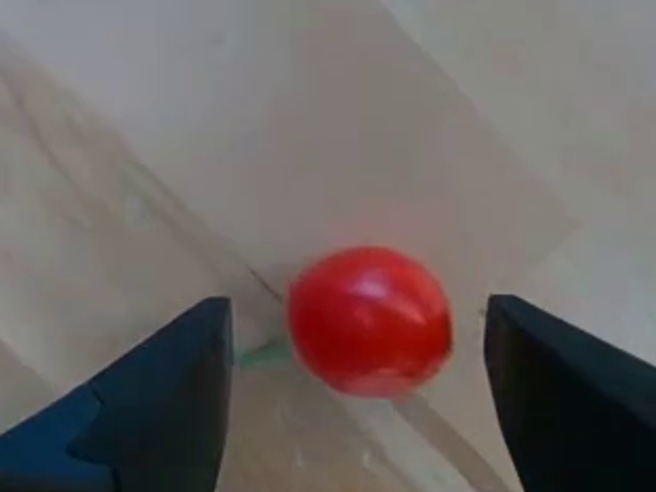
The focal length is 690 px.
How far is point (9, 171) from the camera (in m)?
0.12
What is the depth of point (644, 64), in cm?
10.6
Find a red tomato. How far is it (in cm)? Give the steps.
Position in the image: (366, 303)
Endpoints: (289, 321), (448, 321)
Size in pixels = 448 - 289 = 159 px
Real size ~ 2.4 cm
Depth = focal length * real size / size in pixels = 690 * 2.4 / 159 = 10.4 cm
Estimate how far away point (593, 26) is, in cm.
10.5
